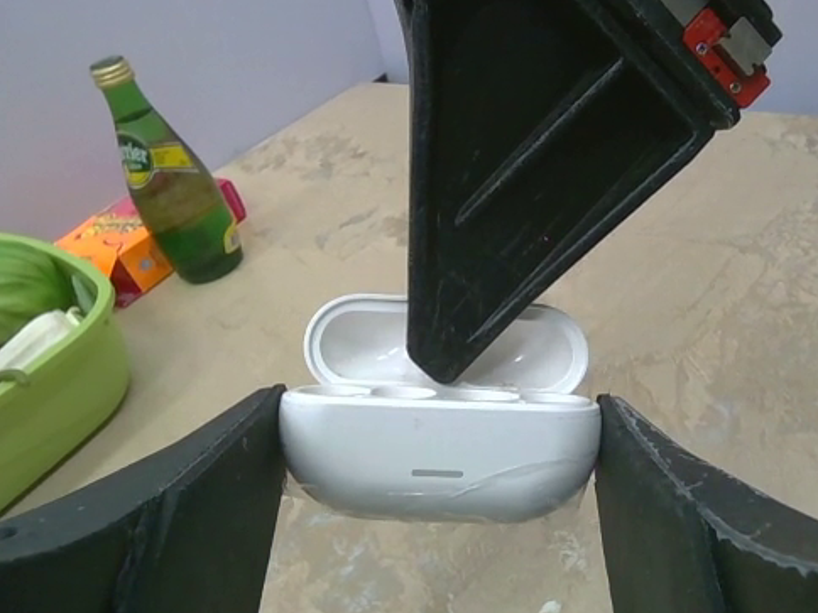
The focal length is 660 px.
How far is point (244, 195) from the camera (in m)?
0.69
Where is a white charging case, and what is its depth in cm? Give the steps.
Pixel: (386, 443)
Opposite edges: (281, 402), (598, 417)
Size in the image = √((598 - 281)² + (417 - 402)²) = 317 px
True size ≈ 6.3 cm
Depth = focal length · true size / size in the image = 660 · 6.3 / 317 = 13.1 cm
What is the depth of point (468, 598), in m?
0.31
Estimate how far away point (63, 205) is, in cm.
63.1
